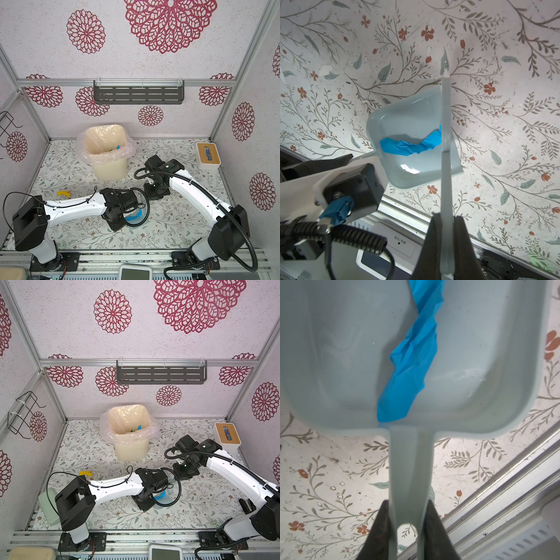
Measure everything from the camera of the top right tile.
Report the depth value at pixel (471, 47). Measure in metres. 0.186 metres.
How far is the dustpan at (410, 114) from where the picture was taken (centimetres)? 24.9 centimetres.
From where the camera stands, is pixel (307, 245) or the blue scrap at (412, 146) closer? Pixel (307, 245).
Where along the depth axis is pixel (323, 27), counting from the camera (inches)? 10.4 inches.
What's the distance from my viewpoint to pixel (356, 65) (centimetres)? 26.3 centimetres.
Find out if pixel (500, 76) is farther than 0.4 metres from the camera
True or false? False.
